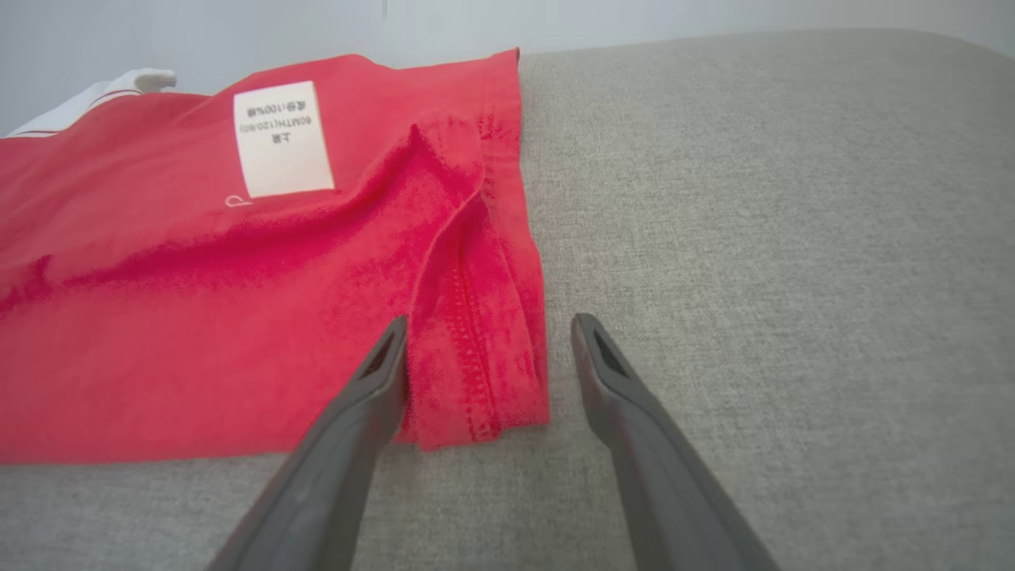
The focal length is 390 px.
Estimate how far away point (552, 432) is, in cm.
9.6
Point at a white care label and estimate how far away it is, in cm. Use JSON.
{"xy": [276, 116], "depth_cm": 11.4}
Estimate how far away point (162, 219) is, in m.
0.147
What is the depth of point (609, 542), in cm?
8.2
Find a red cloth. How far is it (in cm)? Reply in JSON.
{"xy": [199, 312], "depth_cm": 11.9}
